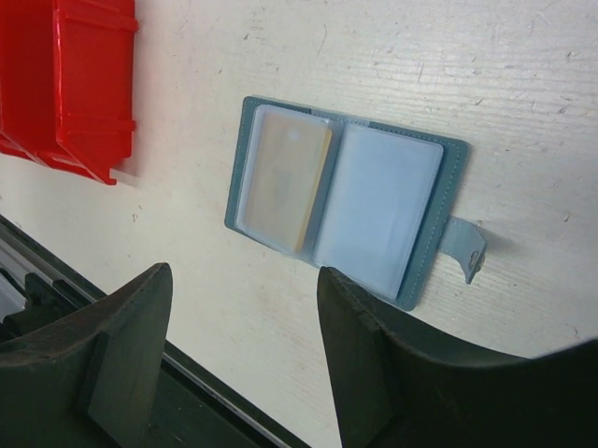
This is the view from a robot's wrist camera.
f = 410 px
Query: Let me know the depth of the tan credit card. (in metres) Leave out the unit.
Result: 0.283
Query: What's the span of the tan credit card along its longest direction? (in metres) Leave out the unit.
Result: 0.094
